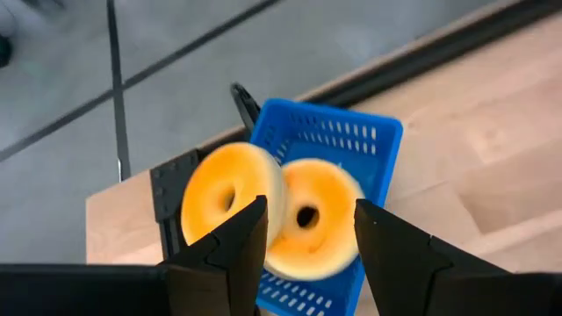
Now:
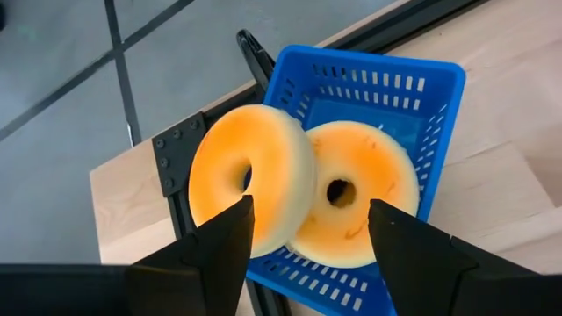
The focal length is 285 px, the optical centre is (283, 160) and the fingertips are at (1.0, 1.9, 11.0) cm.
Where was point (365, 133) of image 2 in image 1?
[326, 169]
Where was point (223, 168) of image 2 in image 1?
[212, 195]
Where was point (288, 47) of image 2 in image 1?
[271, 100]
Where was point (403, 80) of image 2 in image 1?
[360, 129]
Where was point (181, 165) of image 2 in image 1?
[174, 194]
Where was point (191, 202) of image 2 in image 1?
[184, 223]
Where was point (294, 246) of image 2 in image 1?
[267, 260]
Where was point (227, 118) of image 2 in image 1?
[218, 153]
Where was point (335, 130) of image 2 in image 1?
[303, 165]
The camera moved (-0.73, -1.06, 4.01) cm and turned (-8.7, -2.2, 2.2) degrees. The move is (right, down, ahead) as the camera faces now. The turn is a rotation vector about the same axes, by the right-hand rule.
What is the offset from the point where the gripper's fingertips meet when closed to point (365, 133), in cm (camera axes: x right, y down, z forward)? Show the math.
In image 1: (326, 169)
Lens distortion: small
Without the rotation = (326, 169) rotated by (8.7, 2.2, -2.2) degrees = (337, 124)
Shift in x = 337 - 365 = -28 px
Pixels from centre = 337 - 283 = 54 px
Depth = (focal length * move right - pixels from centre * move ahead) / shift = (285 * (-0.73) - 54 * 4.01) / (-28) = (-208.05 - 216.54) / (-28) = -424.59 / (-28) = 15.2 cm
Right of the camera = (x - centre x) * depth / focal length = (365 - 283) * 15.2 / 285 = 4.4 cm
Down from the camera = (y - centre y) * depth / focal length = (133 - 160) * 15.2 / 285 = -1.4 cm
Offset = (right, down, depth) - fingertips = (4.4, -1.4, 15.2) - (1.0, 1.9, 11.0) = (3.4, -3.3, 4.2) cm
Between the fingers? no
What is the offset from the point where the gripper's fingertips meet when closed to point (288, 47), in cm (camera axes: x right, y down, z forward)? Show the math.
In image 1: (271, 100)
Lens distortion: small
Without the rotation = (271, 100) rotated by (8.7, 2.2, -2.2) degrees = (278, 53)
Shift in x = 278 - 288 = -10 px
Pixels from centre = 278 - 283 = -5 px
Depth = (focal length * move right - pixels from centre * move ahead) / shift = (285 * (-0.73) - (-5) * 4.01) / (-10) = (-208.05 - (-20.05)) / (-10) = -188 / (-10) = 18.8 cm
Right of the camera = (x - centre x) * depth / focal length = (288 - 283) * 18.8 / 285 = 0.3 cm
Down from the camera = (y - centre y) * depth / focal length = (47 - 160) * 18.8 / 285 = -7.5 cm
Offset = (right, down, depth) - fingertips = (0.3, -7.5, 18.8) - (1.0, 1.9, 11.0) = (-0.7, -9.4, 7.8) cm
Between the fingers? no
